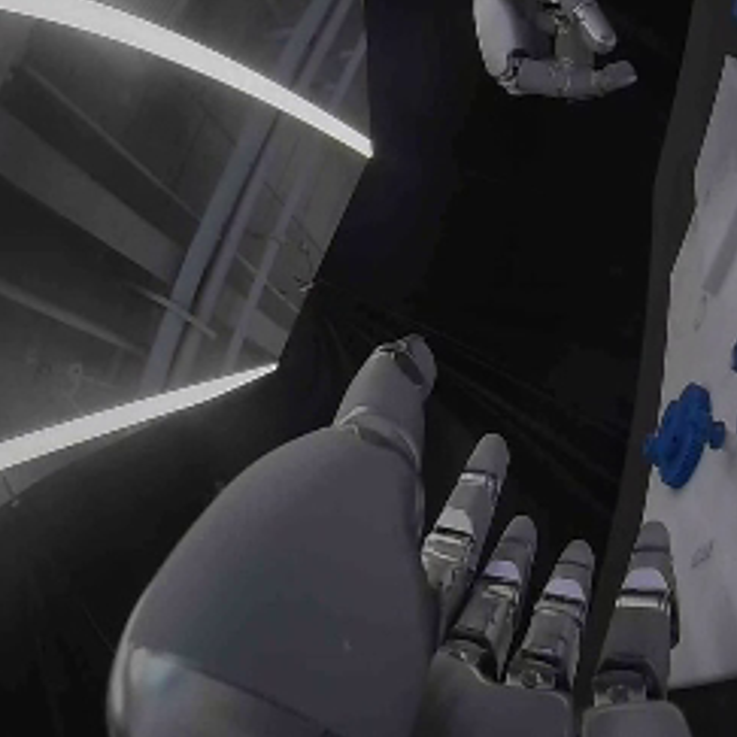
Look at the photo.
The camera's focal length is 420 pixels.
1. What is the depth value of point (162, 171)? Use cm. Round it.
Its depth is about 234 cm.
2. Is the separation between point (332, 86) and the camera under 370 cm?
yes
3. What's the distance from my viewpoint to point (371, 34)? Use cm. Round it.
Close to 152 cm.
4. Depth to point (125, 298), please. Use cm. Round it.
Point (125, 298) sits about 227 cm away.
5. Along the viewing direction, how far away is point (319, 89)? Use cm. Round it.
It's roughly 259 cm from the lens.
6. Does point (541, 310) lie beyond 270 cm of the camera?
no
